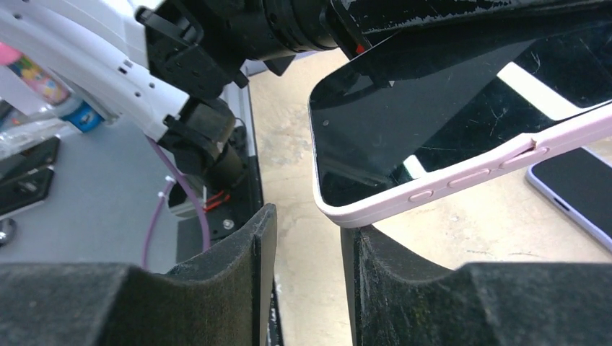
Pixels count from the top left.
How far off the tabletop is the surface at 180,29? Measured up from the tabletop, the surface at 180,29 is at 26 centimeters.
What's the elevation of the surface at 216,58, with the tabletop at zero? The surface at 216,58 is 24 centimeters above the tabletop.
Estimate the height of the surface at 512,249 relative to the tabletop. Relative to the tabletop, the height of the surface at 512,249 is 0 centimeters.
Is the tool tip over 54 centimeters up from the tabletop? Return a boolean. False.
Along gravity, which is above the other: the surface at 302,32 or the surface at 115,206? The one that's higher is the surface at 302,32.
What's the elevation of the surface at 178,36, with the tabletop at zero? Relative to the tabletop, the height of the surface at 178,36 is 26 centimeters.
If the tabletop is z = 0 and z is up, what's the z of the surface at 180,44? Measured up from the tabletop, the surface at 180,44 is at 26 centimeters.
